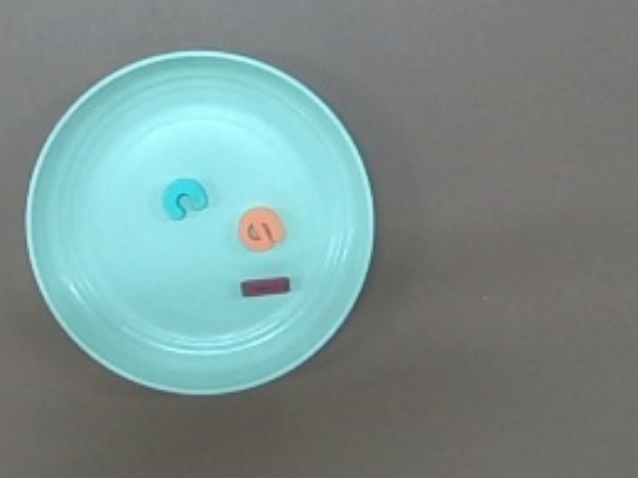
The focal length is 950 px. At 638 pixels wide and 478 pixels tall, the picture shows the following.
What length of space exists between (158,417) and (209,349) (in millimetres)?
58

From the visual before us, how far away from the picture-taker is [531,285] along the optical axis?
1.911 ft

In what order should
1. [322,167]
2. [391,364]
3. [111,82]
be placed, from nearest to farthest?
[111,82], [322,167], [391,364]

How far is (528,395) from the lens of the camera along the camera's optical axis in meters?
0.594

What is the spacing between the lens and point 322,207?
0.556 m

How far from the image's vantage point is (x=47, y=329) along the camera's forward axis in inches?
22.23

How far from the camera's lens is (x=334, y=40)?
21.58 inches

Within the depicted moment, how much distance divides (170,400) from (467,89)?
256 mm

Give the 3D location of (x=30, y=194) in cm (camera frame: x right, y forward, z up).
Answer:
(-16.2, 52.4, 2.5)

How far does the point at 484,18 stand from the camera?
55.2 centimetres

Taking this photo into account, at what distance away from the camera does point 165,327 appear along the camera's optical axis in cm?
56.1

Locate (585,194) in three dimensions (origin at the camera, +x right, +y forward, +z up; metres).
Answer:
(0.156, 0.575, 0.027)

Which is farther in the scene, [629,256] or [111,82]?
[629,256]

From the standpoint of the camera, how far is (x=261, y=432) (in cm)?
58.6

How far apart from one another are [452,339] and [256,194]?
0.483 feet

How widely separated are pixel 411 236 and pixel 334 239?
0.157ft

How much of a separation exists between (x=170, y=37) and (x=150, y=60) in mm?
34

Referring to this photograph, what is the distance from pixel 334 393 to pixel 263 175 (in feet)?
0.459

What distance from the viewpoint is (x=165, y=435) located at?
582 millimetres

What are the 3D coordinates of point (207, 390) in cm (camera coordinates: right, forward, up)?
(-6.5, 55.2, -8.7)

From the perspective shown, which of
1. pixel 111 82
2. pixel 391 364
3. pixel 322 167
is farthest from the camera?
pixel 391 364

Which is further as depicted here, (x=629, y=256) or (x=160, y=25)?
(x=629, y=256)

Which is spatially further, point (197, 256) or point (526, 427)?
point (526, 427)
